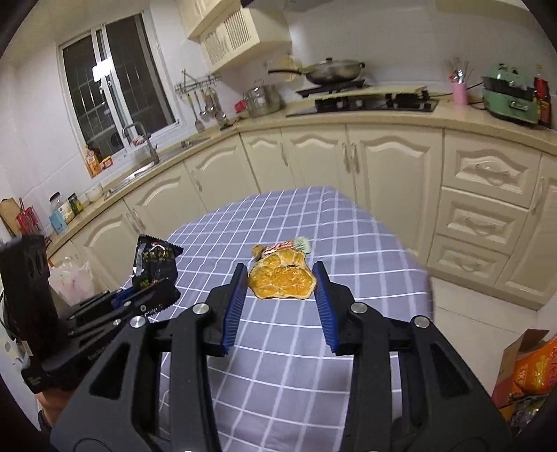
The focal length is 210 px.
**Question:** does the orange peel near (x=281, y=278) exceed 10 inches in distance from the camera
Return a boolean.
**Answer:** false

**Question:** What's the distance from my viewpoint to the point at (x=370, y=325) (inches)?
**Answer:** 2.7 inches

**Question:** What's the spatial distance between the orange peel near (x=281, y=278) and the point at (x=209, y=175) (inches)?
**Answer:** 51.5 inches

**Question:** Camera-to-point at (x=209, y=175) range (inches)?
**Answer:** 51.6 inches

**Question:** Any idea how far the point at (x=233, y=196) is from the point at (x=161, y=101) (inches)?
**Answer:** 44.3 inches

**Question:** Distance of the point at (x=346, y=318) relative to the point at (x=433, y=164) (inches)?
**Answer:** 30.9 inches

